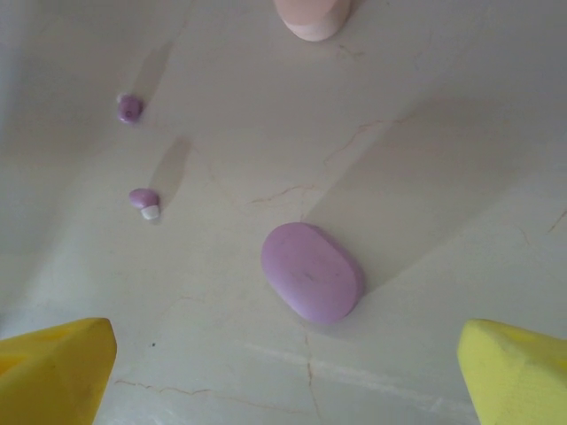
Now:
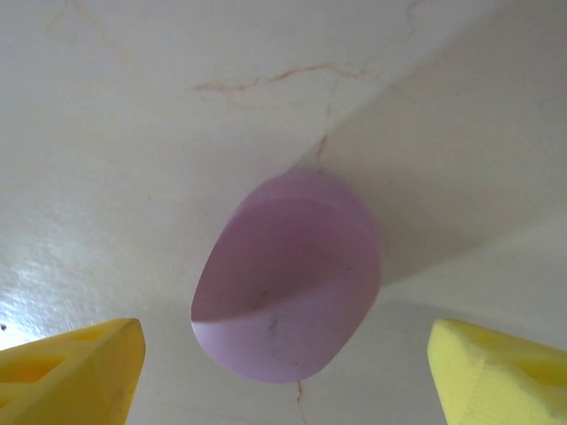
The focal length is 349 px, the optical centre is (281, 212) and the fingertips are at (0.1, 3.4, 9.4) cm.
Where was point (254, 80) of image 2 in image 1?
[273, 195]
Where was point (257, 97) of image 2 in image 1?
[275, 202]
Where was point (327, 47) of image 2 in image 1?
[298, 179]
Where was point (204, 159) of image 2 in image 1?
[255, 231]
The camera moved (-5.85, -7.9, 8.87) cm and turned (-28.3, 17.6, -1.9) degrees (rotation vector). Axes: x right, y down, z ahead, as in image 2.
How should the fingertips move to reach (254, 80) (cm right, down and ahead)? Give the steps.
Match in image 1: (273, 195)
Lens distortion: small
With the camera's turn undone = (273, 195) rotated by (28.3, -17.6, 1.9) degrees = (152, -10)
Disparity in x = 152 − 254 = -102 px
Pixels from centre = 152 − 281 = -129 px
Depth = (focal length × move right − pixels from centre × move ahead) ÷ disparity = (349 × (-5.85) − (-129) × 8.87) ÷ (-102) = (-2041.65 − (-1144.23)) ÷ (-102) = -897.42 ÷ (-102) = 8.8 cm
Right of the camera = (x − centre x) × depth ÷ focal length = (254 − 281) × 8.8 ÷ 349 = -0.7 cm
Down from the camera = (y − centre y) × depth ÷ focal length = (80 − 212) × 8.8 ÷ 349 = -3.3 cm
Offset = (right, down, depth) − fingertips = (-0.7, -3.3, 8.8) − (0.1, 3.4, 9.4) = (-0.8, -6.7, -0.6) cm
Would closing now pinch that exact spot? no
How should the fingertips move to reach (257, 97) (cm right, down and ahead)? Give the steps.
Match in image 1: (275, 202)
Lens distortion: small
With the camera's turn undone = (275, 202) rotated by (28.3, -17.6, 1.9) degrees = (155, 0)
Disparity in x = 155 − 257 = -102 px
Pixels from centre = 155 − 281 = -126 px
Depth = (focal length × move right − pixels from centre × move ahead) ÷ disparity = (349 × (-5.85) − (-126) × 8.87) ÷ (-102) = (-2041.65 − (-1117.62)) ÷ (-102) = -924.03 ÷ (-102) = 9.1 cm
Right of the camera = (x − centre x) × depth ÷ focal length = (257 − 281) × 9.1 ÷ 349 = -0.6 cm
Down from the camera = (y − centre y) × depth ÷ focal length = (97 − 212) × 9.1 ÷ 349 = -3.0 cm
Offset = (right, down, depth) − fingertips = (-0.6, -3.0, 9.1) − (0.1, 3.4, 9.4) = (-0.7, -6.4, -0.3) cm
Would closing now pinch that exact spot? no
